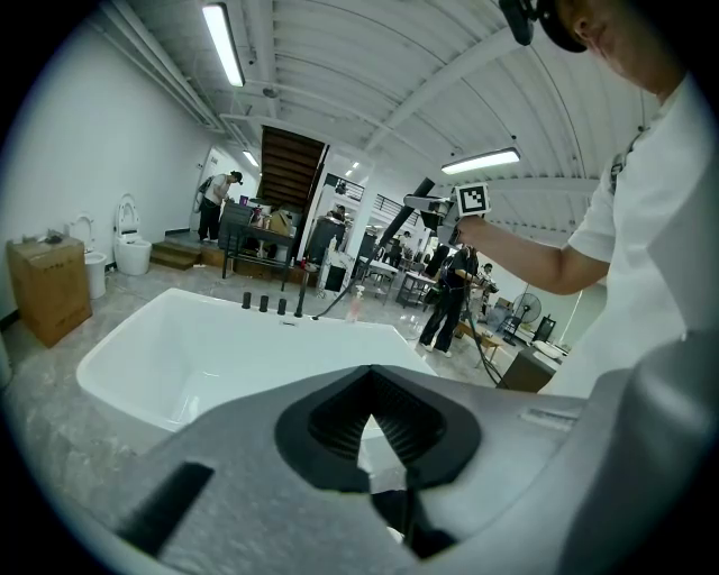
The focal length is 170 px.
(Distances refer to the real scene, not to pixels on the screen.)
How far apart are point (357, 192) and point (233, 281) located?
26.214 feet

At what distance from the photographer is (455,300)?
2214 mm

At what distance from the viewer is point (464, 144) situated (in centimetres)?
175.4

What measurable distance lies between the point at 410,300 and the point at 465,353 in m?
1.850

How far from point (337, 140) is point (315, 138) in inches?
18.49

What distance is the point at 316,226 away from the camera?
3171 millimetres

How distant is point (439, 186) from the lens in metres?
3.391

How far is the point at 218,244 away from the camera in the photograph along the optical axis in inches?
95.26

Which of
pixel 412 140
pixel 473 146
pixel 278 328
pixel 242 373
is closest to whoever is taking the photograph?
pixel 242 373

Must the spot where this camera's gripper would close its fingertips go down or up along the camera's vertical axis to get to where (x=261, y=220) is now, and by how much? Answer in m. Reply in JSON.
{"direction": "up", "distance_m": 1.129}

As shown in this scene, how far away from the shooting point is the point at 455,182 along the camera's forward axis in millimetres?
2951

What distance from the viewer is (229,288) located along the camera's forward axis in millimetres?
2003

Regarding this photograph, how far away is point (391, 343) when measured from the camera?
1.043 meters

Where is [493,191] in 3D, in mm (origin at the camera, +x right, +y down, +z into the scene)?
(2228, -1622, 2287)

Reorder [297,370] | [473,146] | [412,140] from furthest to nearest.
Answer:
[412,140]
[473,146]
[297,370]

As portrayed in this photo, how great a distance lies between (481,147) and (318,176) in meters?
3.074

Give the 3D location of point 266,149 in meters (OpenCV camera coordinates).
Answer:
(-2.084, -2.896, 2.750)

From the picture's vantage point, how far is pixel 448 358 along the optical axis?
2.148 m

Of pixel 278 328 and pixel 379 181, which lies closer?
pixel 278 328

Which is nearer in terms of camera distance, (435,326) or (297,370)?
(297,370)

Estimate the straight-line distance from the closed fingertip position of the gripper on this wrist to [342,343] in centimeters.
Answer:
83.8

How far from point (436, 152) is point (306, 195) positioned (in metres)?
3.354

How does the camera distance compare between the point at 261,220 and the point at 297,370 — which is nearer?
the point at 297,370

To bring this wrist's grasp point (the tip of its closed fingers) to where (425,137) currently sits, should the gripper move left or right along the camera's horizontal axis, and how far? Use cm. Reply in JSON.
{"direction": "right", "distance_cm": 88.7}

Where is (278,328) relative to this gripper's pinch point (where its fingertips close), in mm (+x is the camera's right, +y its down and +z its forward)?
(-476, 182, 736)

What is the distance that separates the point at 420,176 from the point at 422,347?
341.5 centimetres

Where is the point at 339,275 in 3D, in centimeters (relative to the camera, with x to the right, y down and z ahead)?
(-40.9, -15.9, 278.5)
